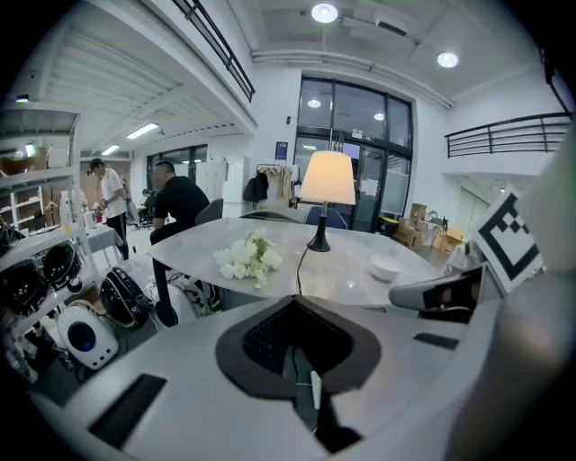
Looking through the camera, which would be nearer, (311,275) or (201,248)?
(311,275)

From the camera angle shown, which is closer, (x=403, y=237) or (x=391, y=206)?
(x=403, y=237)

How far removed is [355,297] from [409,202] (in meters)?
4.480

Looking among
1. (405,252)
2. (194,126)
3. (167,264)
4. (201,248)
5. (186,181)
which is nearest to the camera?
(167,264)

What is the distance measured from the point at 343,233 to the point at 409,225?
11.559ft

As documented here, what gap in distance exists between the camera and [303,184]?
47.2cm

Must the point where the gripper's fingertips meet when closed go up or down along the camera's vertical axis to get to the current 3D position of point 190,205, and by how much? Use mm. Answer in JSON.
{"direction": "up", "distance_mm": 279}

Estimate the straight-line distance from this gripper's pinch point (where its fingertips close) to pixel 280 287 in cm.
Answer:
21.5

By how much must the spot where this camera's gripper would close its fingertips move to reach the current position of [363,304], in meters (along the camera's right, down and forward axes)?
(0.154, 0.114, 0.152)

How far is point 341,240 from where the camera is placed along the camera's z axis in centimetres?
66.7

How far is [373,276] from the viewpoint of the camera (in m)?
0.367

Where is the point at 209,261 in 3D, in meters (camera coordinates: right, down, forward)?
(-0.245, 0.096, 0.372)

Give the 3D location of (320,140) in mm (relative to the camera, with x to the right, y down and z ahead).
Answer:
(795, -2359, 3172)

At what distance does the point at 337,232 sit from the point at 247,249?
24.43 inches

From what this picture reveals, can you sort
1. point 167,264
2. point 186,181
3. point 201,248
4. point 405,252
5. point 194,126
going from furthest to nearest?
point 194,126 → point 186,181 → point 405,252 → point 201,248 → point 167,264

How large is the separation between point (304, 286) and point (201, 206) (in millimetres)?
1325

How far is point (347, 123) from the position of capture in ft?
9.821

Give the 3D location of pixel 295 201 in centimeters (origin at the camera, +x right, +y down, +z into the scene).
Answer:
(12.1, -67.6, 319.2)

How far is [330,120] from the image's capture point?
3.012 m

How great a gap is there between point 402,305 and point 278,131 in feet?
12.782

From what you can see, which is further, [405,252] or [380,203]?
[380,203]

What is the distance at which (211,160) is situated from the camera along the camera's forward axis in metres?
3.057

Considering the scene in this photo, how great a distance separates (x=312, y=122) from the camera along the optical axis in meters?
3.060

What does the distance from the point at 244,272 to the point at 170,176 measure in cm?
135.3

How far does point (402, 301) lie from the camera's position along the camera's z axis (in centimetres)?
12.0

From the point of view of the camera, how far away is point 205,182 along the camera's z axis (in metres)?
3.079

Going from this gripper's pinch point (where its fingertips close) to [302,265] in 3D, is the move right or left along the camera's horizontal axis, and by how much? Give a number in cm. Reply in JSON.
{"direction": "right", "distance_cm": 3.0}
